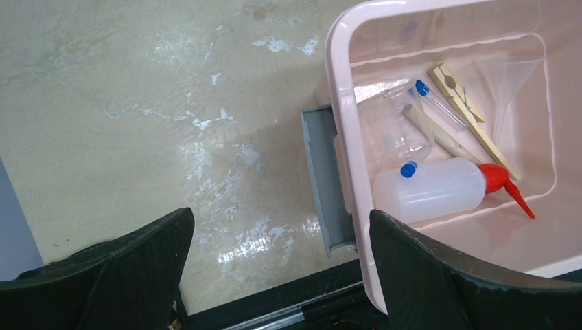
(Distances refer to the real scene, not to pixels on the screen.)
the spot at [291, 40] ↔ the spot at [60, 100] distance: 24 cm.
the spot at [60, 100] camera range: 28 cm.
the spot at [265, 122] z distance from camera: 32 cm.
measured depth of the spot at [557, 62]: 31 cm.
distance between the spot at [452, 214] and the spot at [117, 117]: 36 cm.
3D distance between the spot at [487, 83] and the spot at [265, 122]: 27 cm.
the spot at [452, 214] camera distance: 31 cm.
